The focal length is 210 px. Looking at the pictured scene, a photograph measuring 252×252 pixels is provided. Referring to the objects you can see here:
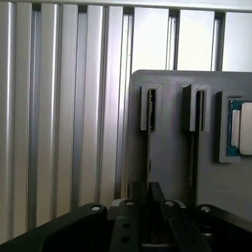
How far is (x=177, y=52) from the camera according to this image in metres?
0.181

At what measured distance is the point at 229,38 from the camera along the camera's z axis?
179 millimetres

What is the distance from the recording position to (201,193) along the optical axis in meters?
0.176

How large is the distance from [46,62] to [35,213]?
0.452ft

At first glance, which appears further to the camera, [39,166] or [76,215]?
[39,166]

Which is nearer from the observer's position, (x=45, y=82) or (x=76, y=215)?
(x=76, y=215)

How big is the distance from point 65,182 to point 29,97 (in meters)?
0.084

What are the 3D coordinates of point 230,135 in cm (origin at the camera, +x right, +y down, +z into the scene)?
(8.3, 0.8, 16.3)

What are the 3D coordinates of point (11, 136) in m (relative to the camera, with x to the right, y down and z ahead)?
(-0.103, 0.010, 0.186)

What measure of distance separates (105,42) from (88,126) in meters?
0.075

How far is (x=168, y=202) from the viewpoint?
11.2 cm

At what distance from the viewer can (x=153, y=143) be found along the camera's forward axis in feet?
0.576

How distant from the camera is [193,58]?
18.0 centimetres

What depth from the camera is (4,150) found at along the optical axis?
0.185m

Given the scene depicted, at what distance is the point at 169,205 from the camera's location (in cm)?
10.8

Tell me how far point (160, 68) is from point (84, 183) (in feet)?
0.405

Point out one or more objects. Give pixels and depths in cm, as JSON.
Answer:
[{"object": "ram", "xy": [148, 158], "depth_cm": 17.2}]
